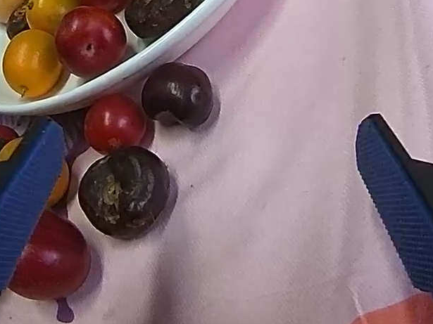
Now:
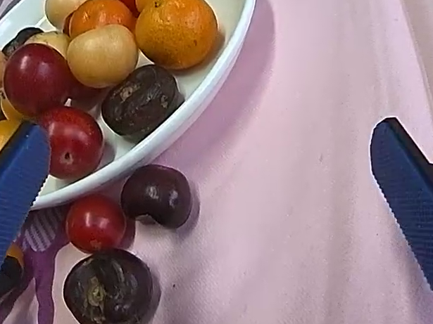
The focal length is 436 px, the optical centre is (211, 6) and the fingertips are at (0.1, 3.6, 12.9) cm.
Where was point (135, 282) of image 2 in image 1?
[153, 178]
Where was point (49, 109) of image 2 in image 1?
[73, 11]
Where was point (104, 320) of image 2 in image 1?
[119, 219]
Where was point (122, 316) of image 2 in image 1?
[138, 214]
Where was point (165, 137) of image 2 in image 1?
[186, 34]
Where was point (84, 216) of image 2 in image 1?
[103, 116]
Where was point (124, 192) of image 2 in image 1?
[144, 91]
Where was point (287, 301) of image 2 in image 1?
[307, 199]
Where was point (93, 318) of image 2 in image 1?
[107, 217]
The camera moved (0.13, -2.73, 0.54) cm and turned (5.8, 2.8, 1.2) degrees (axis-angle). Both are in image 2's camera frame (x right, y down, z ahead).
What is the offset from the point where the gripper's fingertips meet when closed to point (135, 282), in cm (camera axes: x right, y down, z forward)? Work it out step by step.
Same point in image 1: (153, 178)
Lens distortion: too large to triangulate
Estimated depth ~ 14.8 cm
Right of the camera ~ -3.1 cm
Down from the camera ~ 11.1 cm
From the fingertips = (right, down, depth) - fingertips = (-3.1, 11.1, 14.8) - (0.1, 3.6, 12.9) = (-3.2, 7.5, 1.9) cm
Between the fingers? no
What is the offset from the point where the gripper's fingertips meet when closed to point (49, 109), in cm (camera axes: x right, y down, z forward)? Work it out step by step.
Same point in image 1: (73, 11)
Lens distortion: too large to triangulate
Estimated depth ~ 21.8 cm
Right of the camera ~ -8.7 cm
Down from the camera ~ 5.5 cm
From the fingertips = (right, down, depth) - fingertips = (-8.7, 5.5, 21.8) - (0.1, 3.6, 12.9) = (-8.8, 1.9, 8.9) cm
Between the fingers? no
